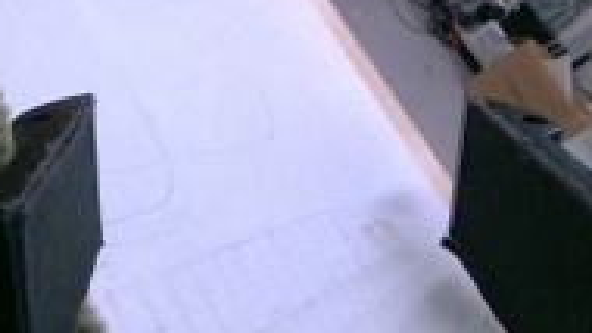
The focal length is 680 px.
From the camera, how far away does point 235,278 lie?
0.374 m

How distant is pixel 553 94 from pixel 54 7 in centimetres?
272.9

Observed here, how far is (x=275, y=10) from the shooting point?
0.613 m

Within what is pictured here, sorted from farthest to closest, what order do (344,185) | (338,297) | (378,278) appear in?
(344,185) → (378,278) → (338,297)

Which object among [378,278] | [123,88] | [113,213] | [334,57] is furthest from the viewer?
[334,57]

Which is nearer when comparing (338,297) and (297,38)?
(338,297)

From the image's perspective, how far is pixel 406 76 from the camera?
110.89 inches

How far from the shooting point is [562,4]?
12.178ft

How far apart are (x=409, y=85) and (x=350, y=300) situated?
2416 mm

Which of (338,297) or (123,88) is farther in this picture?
(338,297)

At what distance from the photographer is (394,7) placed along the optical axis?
326.4cm

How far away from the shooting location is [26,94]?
12.84 inches

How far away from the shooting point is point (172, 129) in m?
0.403

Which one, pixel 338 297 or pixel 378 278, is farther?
pixel 378 278

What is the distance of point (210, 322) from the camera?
0.342 meters

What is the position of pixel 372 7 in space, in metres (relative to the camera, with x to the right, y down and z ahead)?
(0.333, -0.708, 3.023)

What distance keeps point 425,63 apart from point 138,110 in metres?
2.823

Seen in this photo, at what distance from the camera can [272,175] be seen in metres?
0.459

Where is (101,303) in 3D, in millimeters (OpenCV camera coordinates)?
(-86, 61, 297)

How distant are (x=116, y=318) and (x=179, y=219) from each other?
0.261 feet

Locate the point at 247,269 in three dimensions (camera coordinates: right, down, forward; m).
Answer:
(-0.028, 0.057, 0.386)

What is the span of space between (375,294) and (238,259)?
0.129 metres
